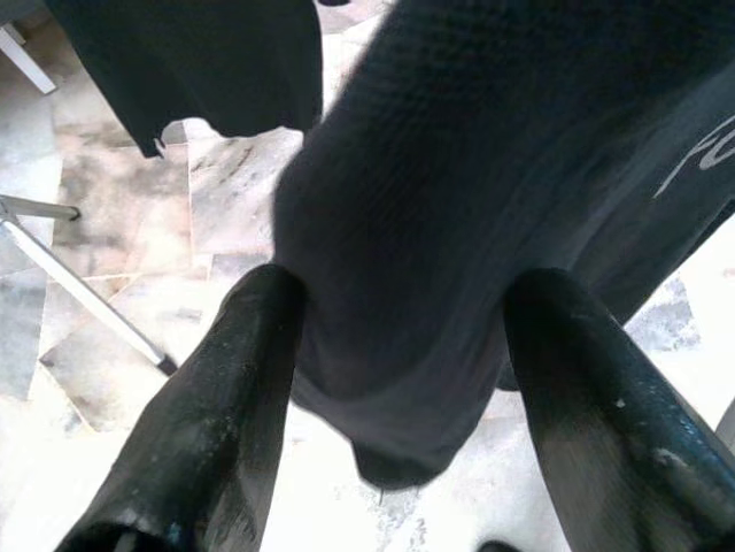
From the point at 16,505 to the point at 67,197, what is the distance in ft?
2.092

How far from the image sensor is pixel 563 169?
0.072 metres

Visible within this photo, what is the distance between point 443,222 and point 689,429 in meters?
0.041

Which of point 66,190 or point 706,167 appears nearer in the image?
point 706,167

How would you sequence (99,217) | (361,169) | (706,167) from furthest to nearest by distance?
1. (99,217)
2. (706,167)
3. (361,169)

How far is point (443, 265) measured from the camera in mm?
75

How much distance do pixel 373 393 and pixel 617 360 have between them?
5.2cm

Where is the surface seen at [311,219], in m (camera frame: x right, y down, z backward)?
(-0.009, -0.009, -0.071)

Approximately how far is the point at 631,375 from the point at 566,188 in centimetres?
3.2

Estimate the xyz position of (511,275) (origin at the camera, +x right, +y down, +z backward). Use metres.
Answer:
(0.027, -0.001, -0.088)

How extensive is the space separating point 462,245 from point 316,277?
0.025 metres

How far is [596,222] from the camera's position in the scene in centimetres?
9.7

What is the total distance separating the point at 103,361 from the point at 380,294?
0.915 metres

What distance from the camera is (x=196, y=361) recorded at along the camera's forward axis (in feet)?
0.213

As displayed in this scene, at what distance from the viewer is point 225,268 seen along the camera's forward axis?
2.930 ft

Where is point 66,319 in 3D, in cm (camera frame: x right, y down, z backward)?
(-59.4, 7.9, -88.4)

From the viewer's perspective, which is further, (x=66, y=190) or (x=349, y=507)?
(x=66, y=190)

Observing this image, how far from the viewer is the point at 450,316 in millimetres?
86

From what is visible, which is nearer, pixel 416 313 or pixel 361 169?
pixel 361 169

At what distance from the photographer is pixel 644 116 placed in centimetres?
6.7

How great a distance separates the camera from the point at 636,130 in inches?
2.73

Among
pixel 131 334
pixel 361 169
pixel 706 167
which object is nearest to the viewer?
pixel 361 169

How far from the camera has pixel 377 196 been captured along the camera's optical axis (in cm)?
6.4
